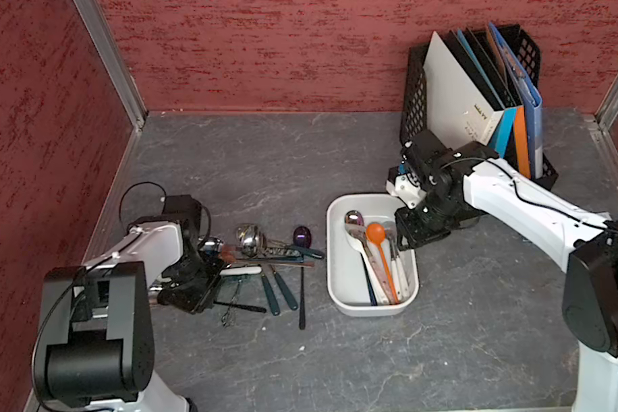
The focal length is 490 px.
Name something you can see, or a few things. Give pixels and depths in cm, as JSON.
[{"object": "orange spoon", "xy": [375, 232], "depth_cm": 99.5}, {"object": "dark blue handled spoon", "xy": [353, 219], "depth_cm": 101.4}, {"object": "black mesh file holder", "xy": [527, 42], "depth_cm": 101.5}, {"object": "teal folder", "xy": [503, 116], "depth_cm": 82.6}, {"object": "blue folder", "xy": [534, 102], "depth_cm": 84.5}]
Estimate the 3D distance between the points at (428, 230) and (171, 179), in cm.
61.9
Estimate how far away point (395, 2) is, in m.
1.019
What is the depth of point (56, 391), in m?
0.460
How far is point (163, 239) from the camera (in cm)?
63.9
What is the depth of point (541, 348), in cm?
87.4
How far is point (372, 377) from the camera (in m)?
0.839
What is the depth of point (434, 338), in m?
0.881
